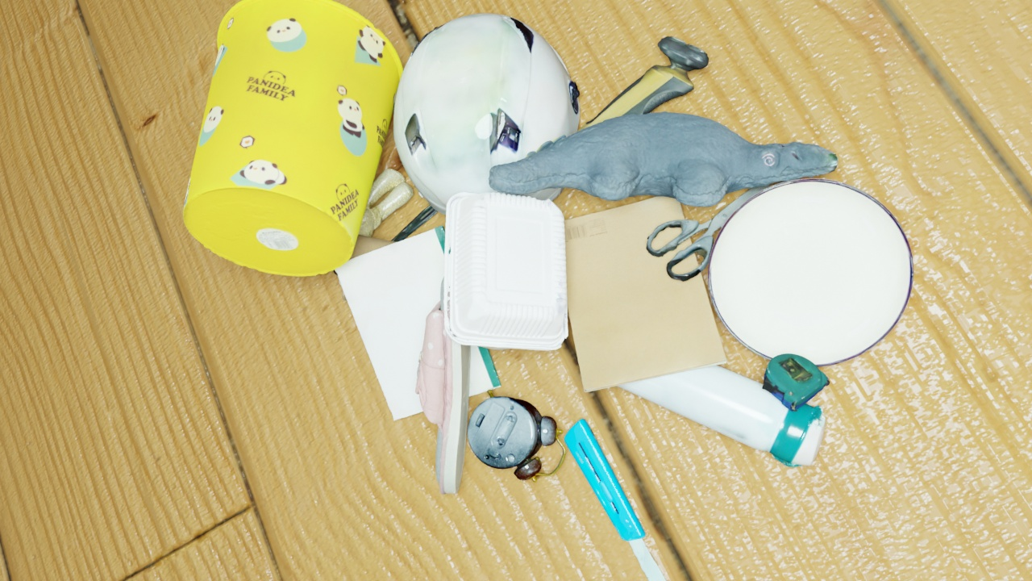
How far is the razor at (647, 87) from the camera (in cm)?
85.6
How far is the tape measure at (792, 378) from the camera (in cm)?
73.5
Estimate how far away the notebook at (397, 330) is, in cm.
90.8
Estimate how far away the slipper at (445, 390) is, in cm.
85.1
